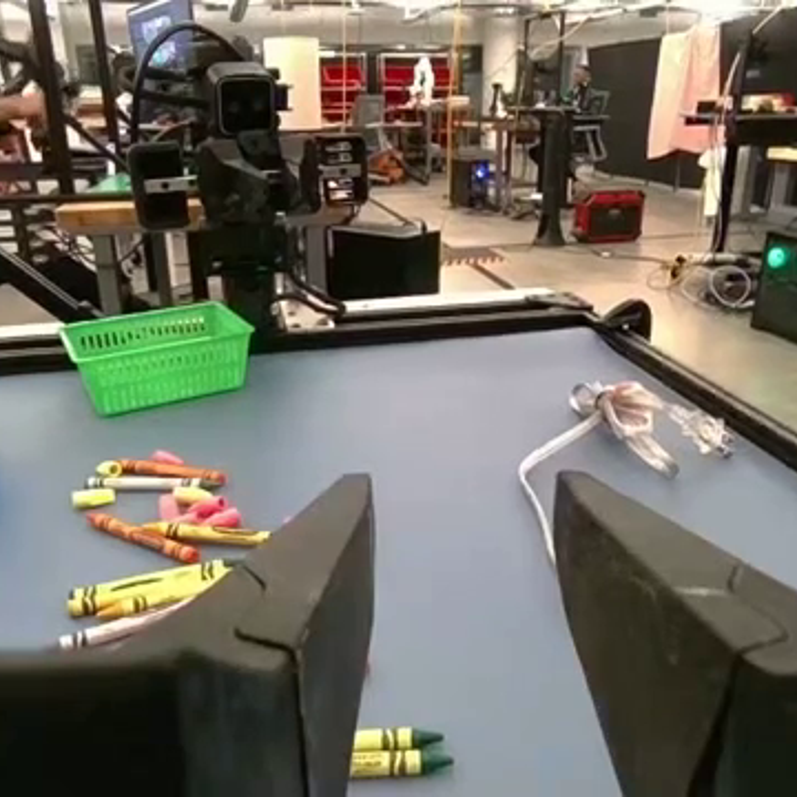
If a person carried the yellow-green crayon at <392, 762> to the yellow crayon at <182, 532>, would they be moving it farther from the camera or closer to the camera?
farther

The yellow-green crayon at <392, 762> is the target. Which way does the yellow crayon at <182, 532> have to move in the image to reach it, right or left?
right

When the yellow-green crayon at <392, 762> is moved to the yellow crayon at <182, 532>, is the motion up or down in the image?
up

